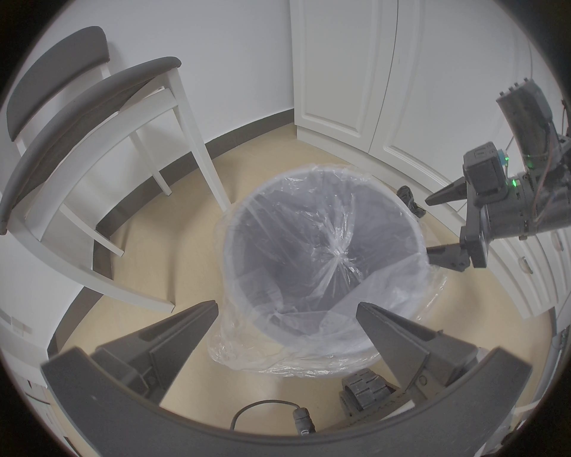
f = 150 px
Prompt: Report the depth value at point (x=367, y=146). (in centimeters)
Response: 50.3

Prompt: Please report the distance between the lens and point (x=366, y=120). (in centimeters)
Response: 43.6

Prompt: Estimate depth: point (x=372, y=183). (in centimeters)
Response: 18.5

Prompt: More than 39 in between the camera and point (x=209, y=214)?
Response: no

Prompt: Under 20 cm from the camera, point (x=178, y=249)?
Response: no

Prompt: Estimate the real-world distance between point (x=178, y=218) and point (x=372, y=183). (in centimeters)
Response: 60.0

